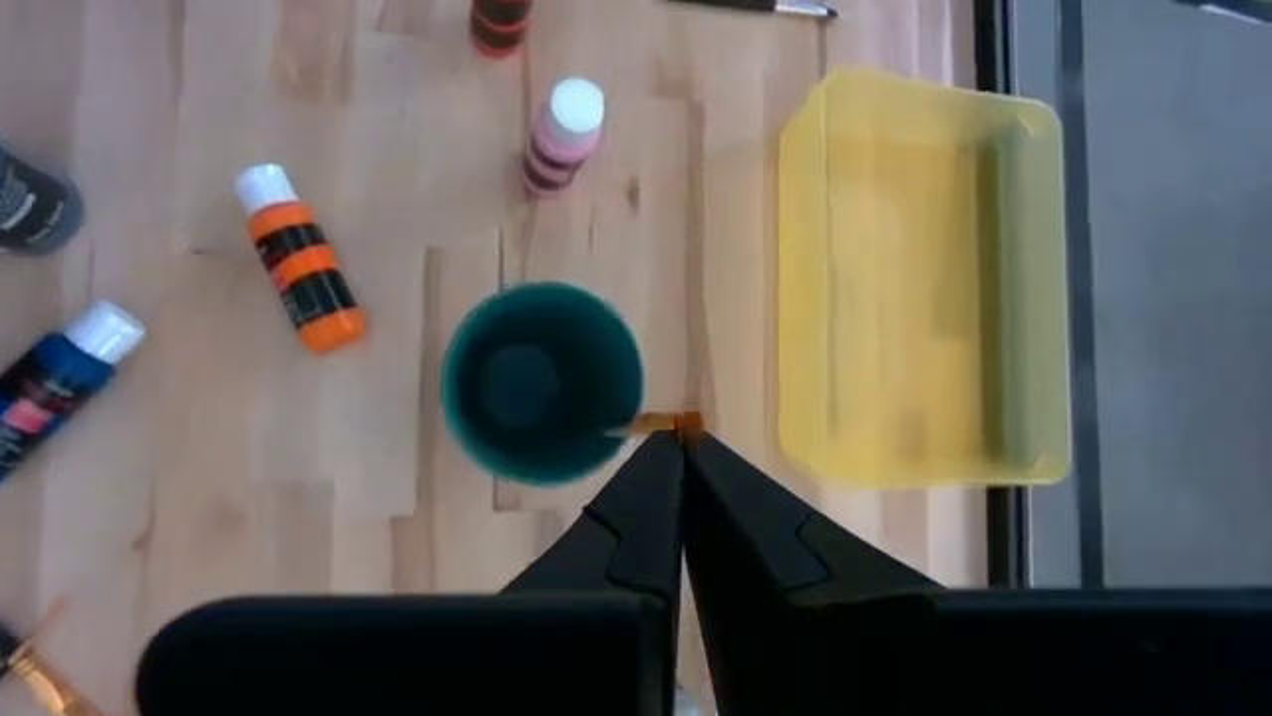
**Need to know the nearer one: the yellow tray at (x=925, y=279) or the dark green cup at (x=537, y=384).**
The dark green cup

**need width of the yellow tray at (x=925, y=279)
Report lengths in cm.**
~19.7 centimeters

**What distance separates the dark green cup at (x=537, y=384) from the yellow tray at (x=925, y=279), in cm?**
~29.6 centimeters

